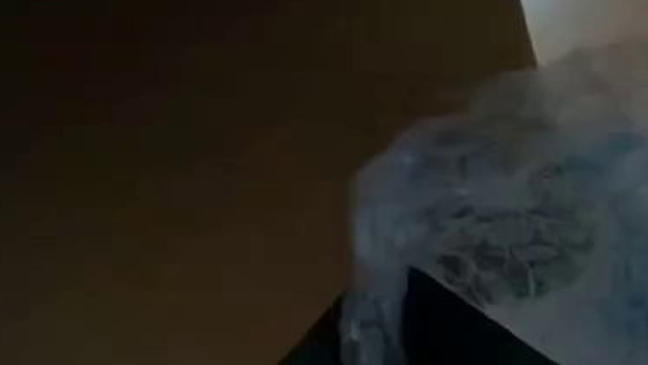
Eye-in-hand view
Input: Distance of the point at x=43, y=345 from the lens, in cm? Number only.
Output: 21.6
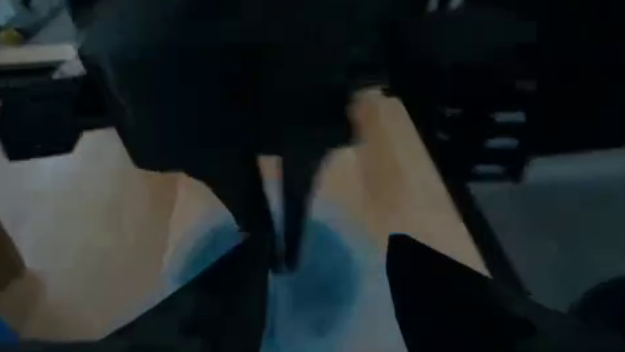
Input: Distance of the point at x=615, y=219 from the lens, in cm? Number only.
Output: 135.0
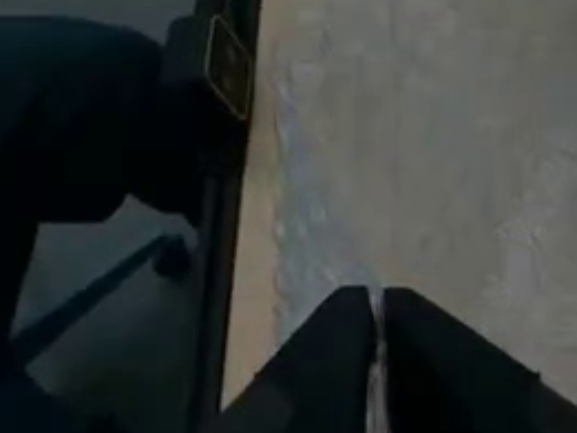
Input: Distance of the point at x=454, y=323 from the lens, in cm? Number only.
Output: 9.1
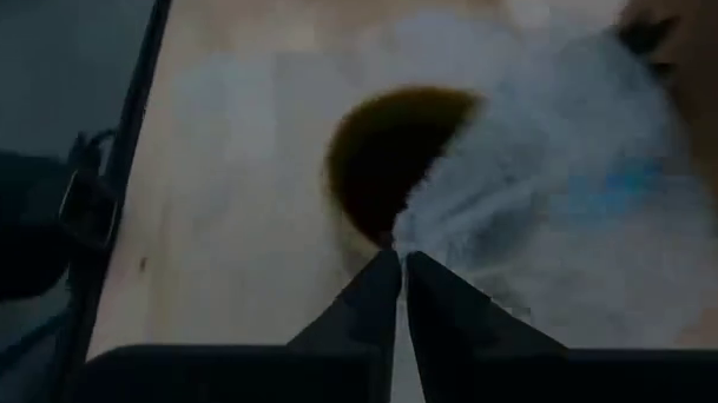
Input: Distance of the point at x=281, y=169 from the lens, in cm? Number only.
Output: 31.5
